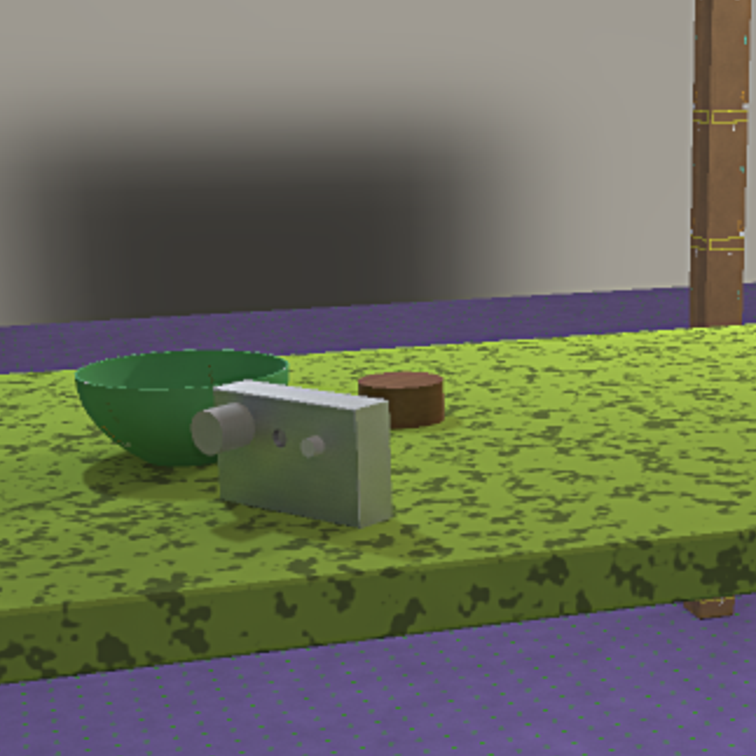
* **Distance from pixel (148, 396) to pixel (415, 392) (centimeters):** 16.8 cm
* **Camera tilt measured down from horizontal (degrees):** 11°
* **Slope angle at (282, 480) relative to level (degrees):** 90°
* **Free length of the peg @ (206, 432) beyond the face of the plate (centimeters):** 2.0 cm
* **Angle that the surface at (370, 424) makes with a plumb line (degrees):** 0°
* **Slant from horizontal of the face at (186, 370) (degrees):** 76°
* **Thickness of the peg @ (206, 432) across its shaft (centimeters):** 2.0 cm
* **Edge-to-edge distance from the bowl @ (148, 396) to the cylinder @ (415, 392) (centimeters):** 5.8 cm
